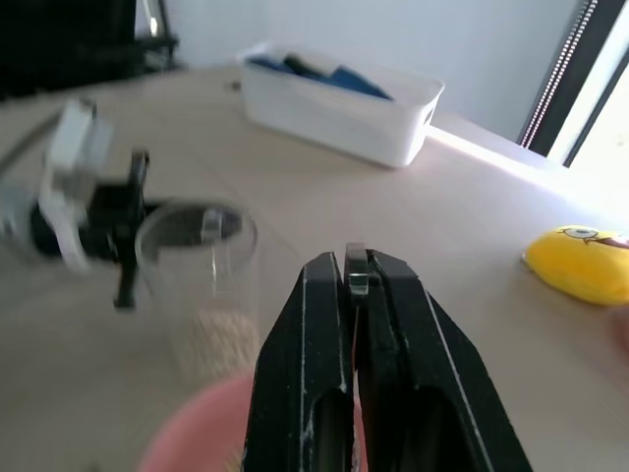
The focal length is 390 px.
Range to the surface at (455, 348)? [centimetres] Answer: 6 cm.
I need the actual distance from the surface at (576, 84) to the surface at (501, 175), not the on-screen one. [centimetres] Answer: 24 cm.
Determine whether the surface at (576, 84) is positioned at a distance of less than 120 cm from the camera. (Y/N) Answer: Y.
